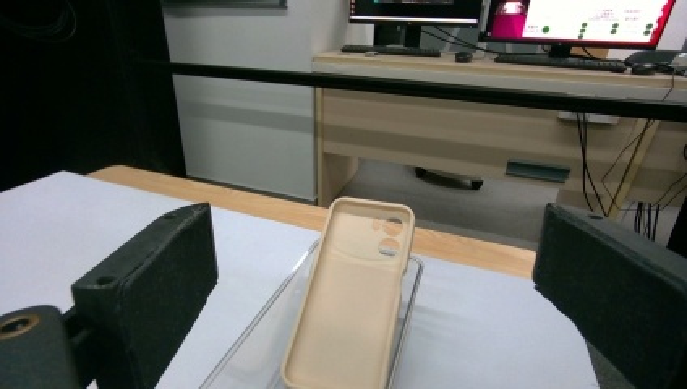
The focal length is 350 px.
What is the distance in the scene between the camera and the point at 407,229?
0.318 meters

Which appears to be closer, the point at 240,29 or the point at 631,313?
the point at 631,313

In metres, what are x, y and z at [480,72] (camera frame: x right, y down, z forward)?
(0.486, -0.429, 1.236)

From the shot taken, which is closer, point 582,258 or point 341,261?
point 582,258

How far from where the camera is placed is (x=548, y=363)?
0.966ft

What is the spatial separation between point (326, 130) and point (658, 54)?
1345 millimetres

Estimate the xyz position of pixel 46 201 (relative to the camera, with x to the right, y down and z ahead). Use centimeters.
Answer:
(-44.8, 1.2, 52.8)

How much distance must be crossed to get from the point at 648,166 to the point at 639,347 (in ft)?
4.858

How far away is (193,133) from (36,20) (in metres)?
0.731

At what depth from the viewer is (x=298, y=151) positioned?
1.643 metres

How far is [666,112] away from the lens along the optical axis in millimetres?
857

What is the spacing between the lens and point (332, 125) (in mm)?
1559

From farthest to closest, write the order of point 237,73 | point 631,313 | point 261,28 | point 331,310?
point 261,28 > point 237,73 > point 331,310 > point 631,313

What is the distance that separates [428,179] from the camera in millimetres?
2160

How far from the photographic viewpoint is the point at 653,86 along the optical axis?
1.044m

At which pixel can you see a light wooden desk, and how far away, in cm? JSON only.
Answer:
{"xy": [486, 122], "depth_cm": 131.3}

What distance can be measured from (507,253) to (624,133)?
40.76 inches

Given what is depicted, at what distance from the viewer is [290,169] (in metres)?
1.704
